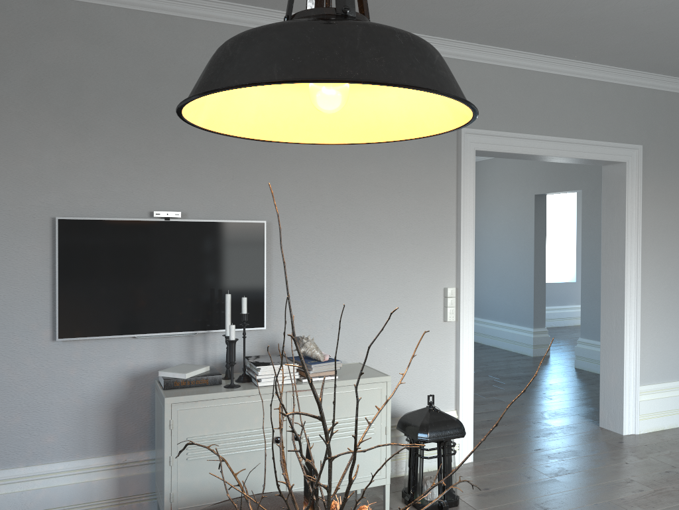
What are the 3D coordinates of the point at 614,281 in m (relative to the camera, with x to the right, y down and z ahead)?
(2.12, 0.23, 4.54)

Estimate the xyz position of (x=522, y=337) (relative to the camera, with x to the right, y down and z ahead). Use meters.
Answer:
(2.40, 1.13, 7.70)

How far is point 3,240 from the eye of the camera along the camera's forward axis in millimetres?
2820

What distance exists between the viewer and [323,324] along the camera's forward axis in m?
3.49

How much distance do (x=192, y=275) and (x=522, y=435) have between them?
2827 millimetres

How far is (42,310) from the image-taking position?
9.48 feet

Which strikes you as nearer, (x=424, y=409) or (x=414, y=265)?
(x=424, y=409)

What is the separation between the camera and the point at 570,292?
1040 cm

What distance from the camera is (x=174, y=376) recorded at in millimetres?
2809

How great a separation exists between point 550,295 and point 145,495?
28.1ft

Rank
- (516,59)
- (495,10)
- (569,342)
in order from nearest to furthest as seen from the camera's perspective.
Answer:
1. (495,10)
2. (516,59)
3. (569,342)

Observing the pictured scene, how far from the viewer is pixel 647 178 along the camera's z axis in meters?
4.55

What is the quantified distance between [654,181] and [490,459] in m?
2.49

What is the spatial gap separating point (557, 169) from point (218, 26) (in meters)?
5.19

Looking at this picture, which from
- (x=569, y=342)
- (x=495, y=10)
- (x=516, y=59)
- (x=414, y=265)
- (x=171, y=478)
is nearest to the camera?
(x=171, y=478)

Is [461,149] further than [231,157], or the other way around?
[461,149]

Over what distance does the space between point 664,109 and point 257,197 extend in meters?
3.38

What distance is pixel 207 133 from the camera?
3198 millimetres

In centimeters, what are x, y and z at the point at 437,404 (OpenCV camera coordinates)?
(63, 99, 381)

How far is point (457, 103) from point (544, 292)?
710cm

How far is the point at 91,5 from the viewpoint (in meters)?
2.96

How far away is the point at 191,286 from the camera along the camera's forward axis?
3138mm

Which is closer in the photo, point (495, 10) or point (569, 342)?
point (495, 10)
